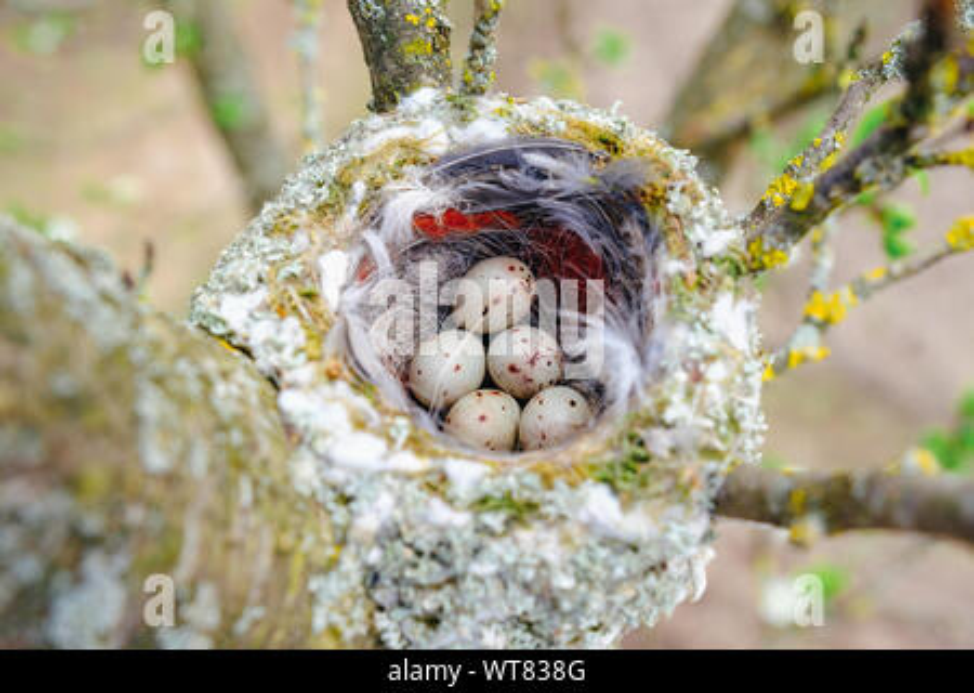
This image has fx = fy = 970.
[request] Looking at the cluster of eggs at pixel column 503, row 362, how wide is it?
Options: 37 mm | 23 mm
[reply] 37 mm
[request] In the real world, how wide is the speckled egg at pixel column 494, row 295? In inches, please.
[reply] 0.6 in.
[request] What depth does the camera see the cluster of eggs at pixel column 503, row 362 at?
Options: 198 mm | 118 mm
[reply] 198 mm
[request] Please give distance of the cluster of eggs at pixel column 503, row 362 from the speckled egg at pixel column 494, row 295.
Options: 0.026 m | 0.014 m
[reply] 0.014 m
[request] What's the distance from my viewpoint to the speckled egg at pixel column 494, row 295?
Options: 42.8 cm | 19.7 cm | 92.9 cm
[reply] 19.7 cm
